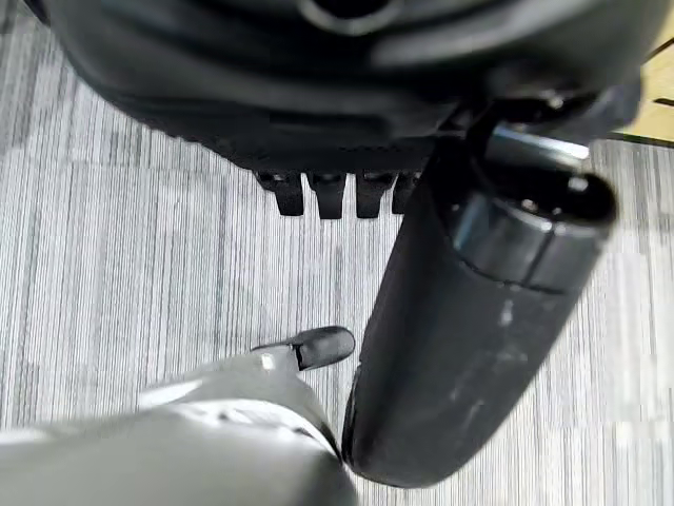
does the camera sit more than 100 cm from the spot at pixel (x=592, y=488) nope
